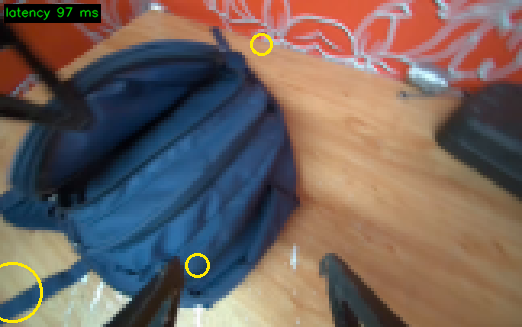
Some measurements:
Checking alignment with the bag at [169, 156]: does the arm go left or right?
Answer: Left
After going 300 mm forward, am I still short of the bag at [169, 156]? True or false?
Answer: False
